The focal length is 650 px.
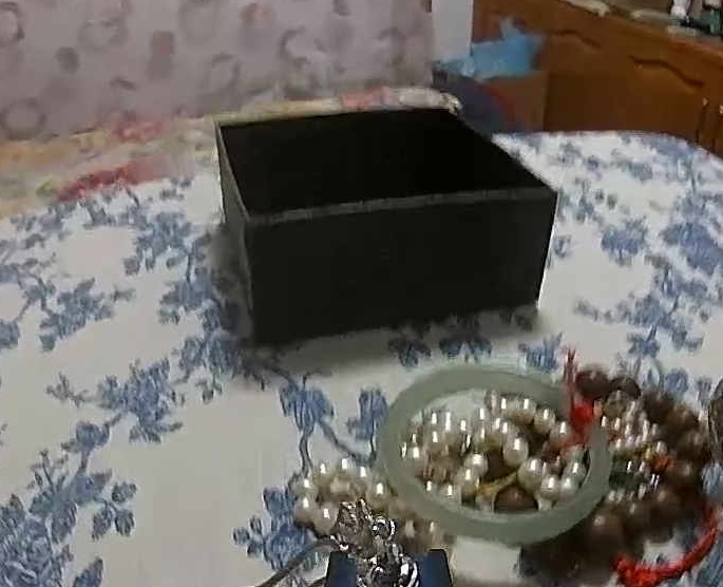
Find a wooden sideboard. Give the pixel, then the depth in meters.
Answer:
(707, 114), 1.436 meters

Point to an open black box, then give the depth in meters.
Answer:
(391, 262), 0.256 meters

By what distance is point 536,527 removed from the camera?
0.164 m

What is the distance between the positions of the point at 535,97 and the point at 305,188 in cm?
180.2

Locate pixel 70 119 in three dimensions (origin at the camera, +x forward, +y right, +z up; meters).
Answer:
(1.936, -0.946, 0.600)

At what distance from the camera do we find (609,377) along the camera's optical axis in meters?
0.225

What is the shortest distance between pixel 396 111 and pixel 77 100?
1.907 meters

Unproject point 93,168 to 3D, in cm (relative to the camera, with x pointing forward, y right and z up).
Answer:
(122.4, -53.7, 26.8)

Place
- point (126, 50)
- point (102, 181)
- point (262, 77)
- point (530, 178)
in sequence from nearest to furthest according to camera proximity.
1. point (530, 178)
2. point (102, 181)
3. point (126, 50)
4. point (262, 77)

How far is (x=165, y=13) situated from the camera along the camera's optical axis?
6.242 ft

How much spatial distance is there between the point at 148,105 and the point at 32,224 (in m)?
1.835

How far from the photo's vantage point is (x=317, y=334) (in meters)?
0.266

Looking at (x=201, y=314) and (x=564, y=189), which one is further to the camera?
(x=564, y=189)

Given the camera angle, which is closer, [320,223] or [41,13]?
[320,223]

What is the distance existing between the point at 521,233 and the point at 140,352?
166 mm

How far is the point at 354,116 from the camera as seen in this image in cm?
34.9

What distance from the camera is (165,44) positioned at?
195.5 centimetres

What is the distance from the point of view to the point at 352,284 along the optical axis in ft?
0.844

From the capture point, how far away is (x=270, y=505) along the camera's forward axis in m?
0.195

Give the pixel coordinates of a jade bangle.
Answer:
(475,531)
